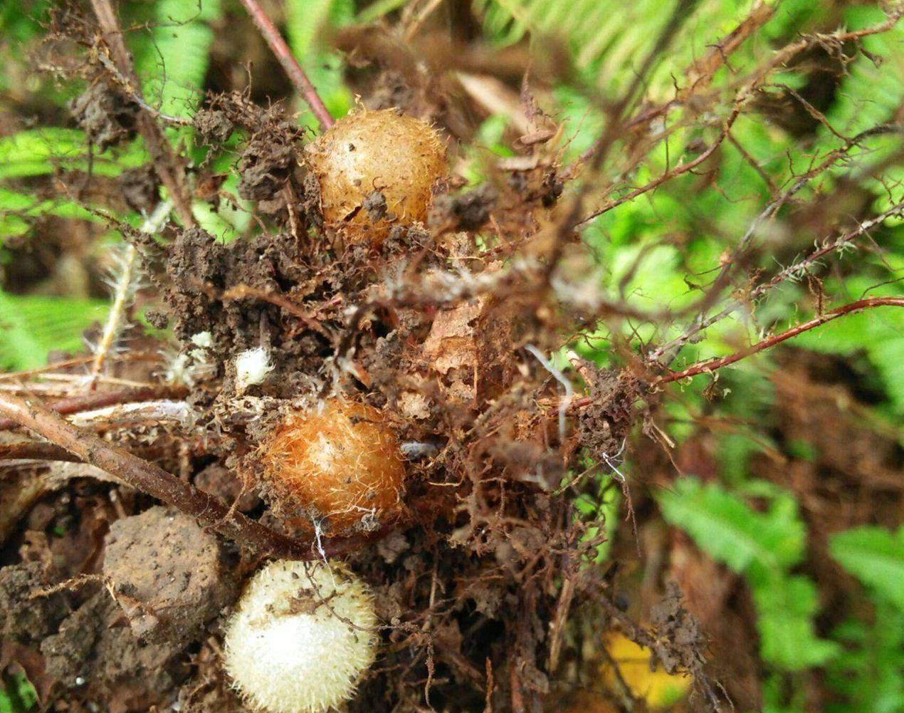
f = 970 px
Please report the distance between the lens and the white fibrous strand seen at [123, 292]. 14.1cm
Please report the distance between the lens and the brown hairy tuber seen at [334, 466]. 11.4cm
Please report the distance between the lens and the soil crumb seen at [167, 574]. 12.2cm
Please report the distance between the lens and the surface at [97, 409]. 13.1cm
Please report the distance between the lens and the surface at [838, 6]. 14.8cm
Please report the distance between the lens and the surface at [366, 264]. 12.4cm
